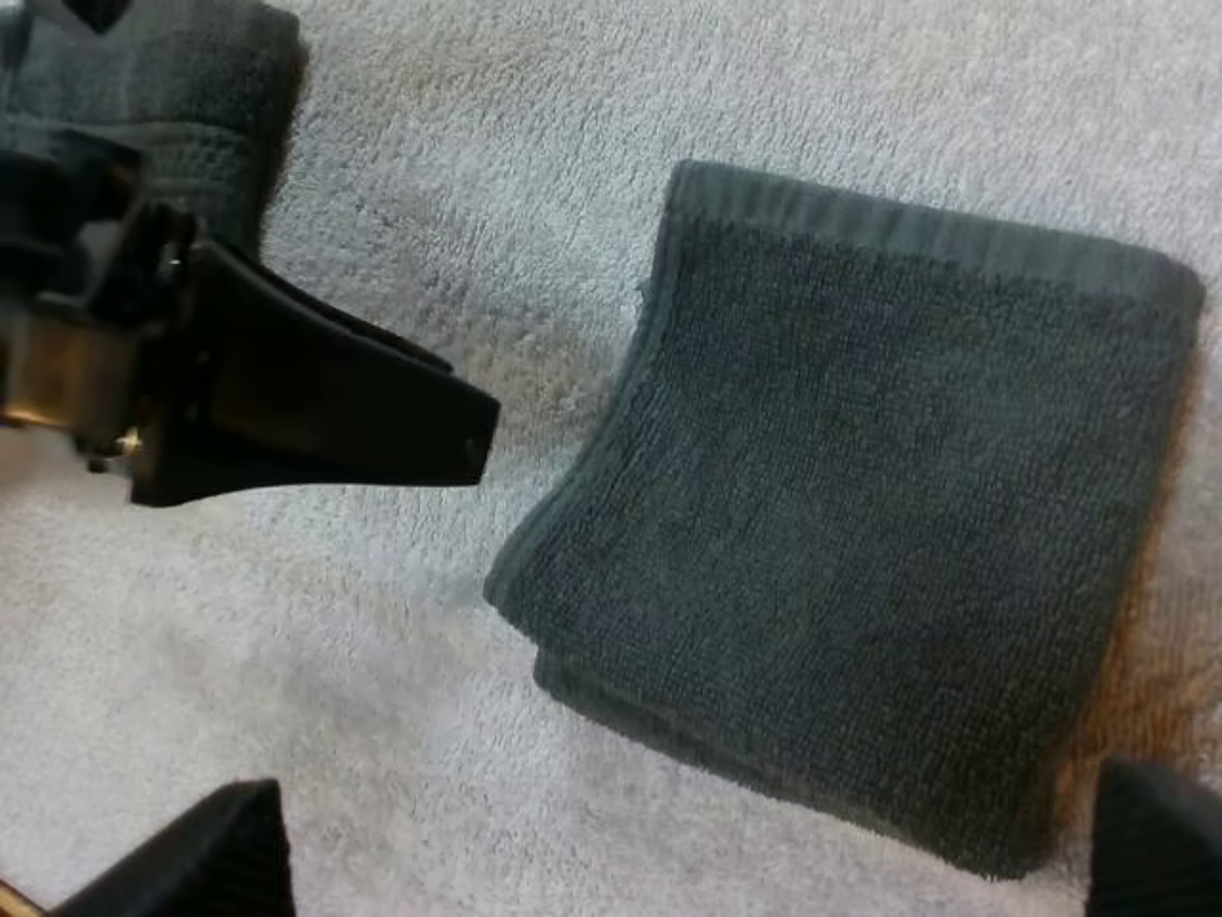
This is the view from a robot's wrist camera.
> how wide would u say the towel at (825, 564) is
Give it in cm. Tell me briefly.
In reality, the towel at (825, 564) is 14.3 cm wide.
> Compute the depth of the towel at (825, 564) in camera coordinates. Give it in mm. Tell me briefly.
In camera coordinates, the towel at (825, 564) has a depth of 300 mm.
